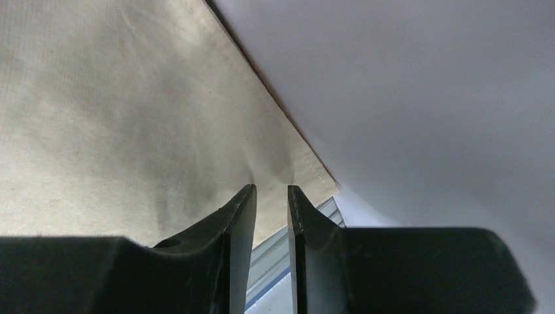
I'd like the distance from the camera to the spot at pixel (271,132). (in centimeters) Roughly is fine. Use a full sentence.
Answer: Relative to the camera, the spot at pixel (271,132) sits at a depth of 15 centimeters.
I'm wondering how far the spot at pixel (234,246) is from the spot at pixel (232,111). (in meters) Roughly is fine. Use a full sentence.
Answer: A string stretched from the spot at pixel (232,111) to the spot at pixel (234,246) would measure 0.06 meters.
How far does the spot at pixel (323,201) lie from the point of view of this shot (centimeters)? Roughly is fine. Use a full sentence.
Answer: Along the camera's viewing axis, the spot at pixel (323,201) is 21 centimeters out.
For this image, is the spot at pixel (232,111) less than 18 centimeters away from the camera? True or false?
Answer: true
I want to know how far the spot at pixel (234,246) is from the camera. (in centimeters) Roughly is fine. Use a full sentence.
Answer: Seen from the camera, the spot at pixel (234,246) lies at a depth of 9 centimeters.
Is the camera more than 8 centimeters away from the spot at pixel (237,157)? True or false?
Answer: true
